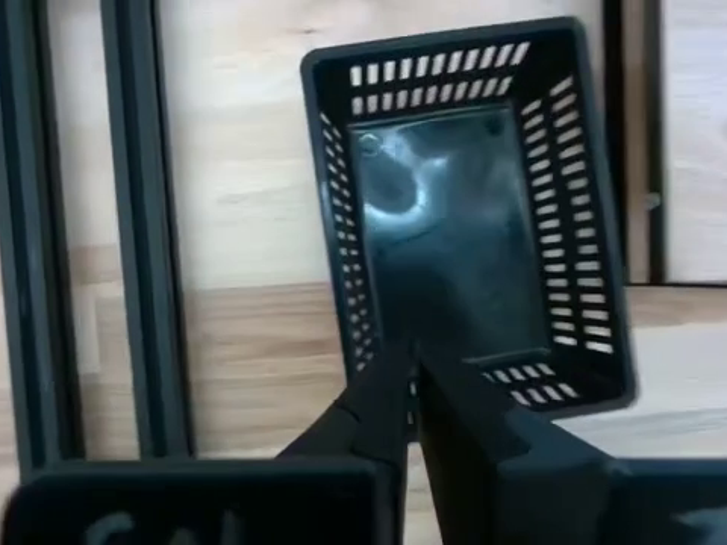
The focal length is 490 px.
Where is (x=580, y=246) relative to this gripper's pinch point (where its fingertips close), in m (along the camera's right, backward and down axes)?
(0.084, -0.102, -0.032)

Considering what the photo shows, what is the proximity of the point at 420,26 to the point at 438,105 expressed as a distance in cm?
4.3

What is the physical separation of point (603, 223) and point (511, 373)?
0.083 metres

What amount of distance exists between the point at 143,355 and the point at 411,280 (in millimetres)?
131

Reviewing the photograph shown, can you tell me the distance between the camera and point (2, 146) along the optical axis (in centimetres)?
22.2

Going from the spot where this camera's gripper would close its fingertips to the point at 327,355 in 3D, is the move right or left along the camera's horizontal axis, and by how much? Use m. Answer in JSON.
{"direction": "left", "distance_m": 0.028}

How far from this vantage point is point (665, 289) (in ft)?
0.813

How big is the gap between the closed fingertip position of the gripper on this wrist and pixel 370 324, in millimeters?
124

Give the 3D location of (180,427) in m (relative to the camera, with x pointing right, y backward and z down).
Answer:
(-0.086, -0.229, 0.073)

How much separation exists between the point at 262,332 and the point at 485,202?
0.128m

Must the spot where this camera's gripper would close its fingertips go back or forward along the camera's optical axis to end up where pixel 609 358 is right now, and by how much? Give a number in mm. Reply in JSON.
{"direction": "forward", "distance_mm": 95}

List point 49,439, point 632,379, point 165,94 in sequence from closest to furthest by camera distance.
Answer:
point 632,379 < point 49,439 < point 165,94

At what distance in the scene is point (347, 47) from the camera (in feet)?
0.626

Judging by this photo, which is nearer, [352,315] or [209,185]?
[352,315]

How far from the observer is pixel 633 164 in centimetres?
22.0

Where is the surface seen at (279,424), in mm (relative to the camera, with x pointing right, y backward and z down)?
(-42, -245, 76)

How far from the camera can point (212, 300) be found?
24.5cm

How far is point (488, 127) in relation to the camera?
0.243 meters

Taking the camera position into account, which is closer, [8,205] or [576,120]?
[576,120]

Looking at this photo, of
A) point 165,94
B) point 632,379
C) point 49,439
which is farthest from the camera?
point 165,94

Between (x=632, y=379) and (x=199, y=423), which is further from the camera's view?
(x=199, y=423)

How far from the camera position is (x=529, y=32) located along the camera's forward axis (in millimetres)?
193

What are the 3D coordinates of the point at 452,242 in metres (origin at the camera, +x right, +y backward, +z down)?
(0.044, -0.244, -0.015)

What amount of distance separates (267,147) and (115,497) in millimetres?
226

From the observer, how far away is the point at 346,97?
220mm

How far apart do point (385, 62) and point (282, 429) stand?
177 mm

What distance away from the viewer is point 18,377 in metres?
0.223
